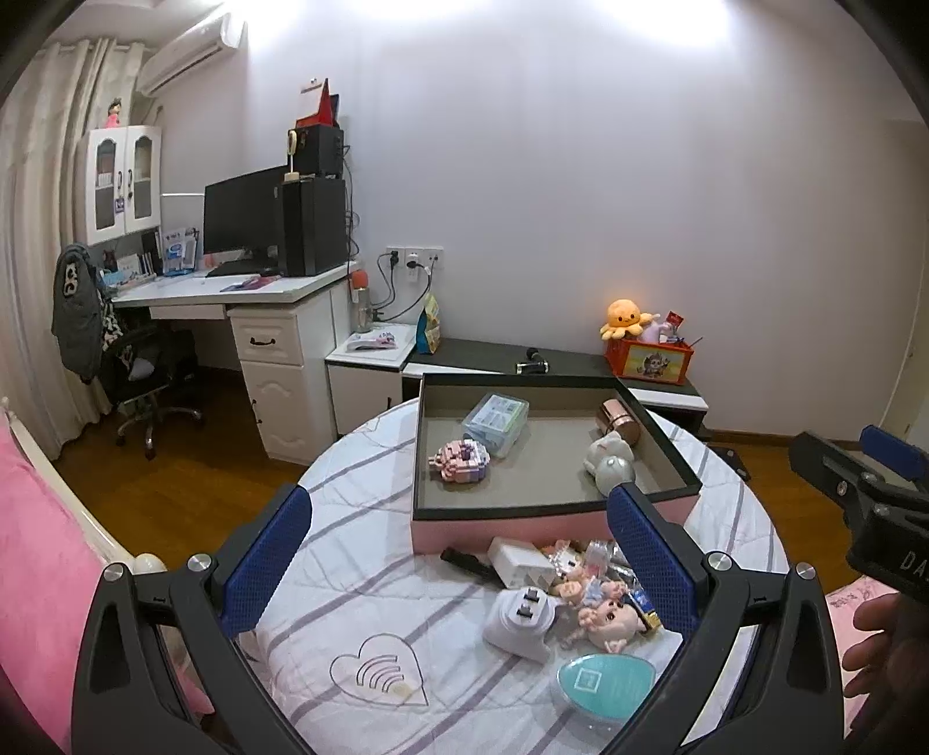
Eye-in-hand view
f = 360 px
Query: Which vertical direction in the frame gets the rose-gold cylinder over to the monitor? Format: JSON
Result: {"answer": "up"}
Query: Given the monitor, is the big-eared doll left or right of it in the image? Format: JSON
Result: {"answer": "right"}
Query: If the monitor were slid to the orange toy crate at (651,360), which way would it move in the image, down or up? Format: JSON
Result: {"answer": "down"}
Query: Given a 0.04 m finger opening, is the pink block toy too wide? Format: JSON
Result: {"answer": true}
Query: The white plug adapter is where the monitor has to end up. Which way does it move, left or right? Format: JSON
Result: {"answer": "right"}
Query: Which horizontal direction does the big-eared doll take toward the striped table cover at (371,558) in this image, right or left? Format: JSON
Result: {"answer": "left"}
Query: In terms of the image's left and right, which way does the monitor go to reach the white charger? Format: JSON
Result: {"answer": "right"}
